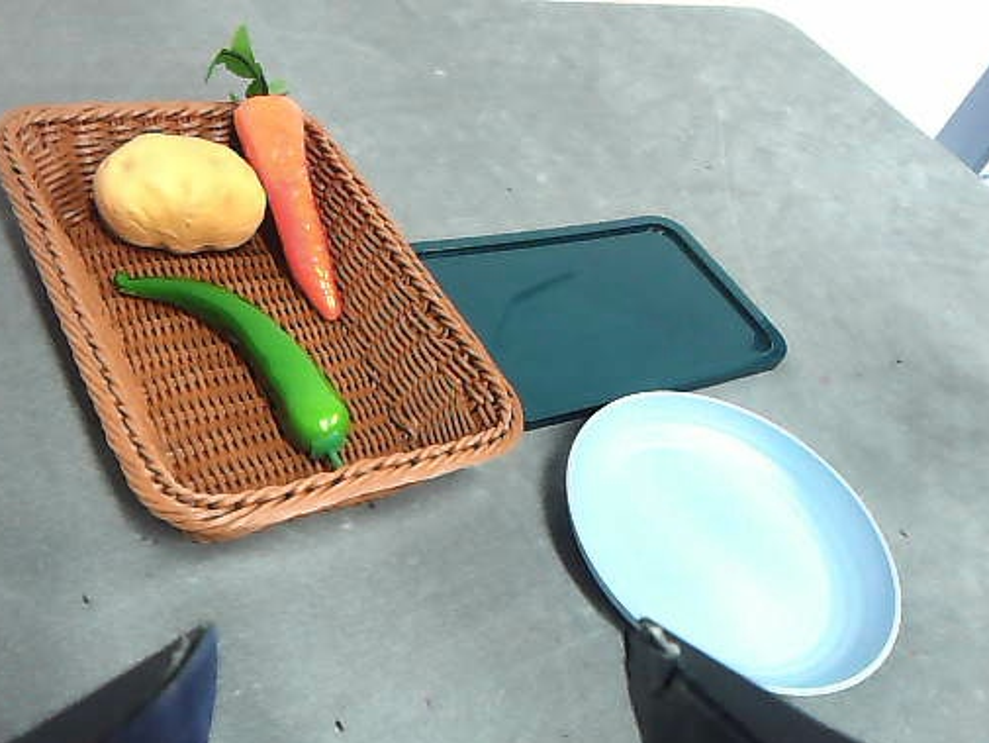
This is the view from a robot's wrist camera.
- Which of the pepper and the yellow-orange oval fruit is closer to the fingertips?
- The pepper
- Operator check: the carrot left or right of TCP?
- Left
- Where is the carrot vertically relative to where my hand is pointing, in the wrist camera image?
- 5.0 cm up
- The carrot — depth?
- 51.3 cm
